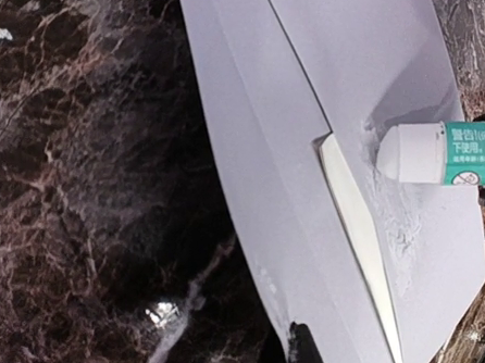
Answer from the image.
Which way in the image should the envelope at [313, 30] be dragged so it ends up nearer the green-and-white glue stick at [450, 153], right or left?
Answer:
right
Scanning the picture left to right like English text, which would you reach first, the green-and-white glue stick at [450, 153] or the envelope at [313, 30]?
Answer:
the envelope
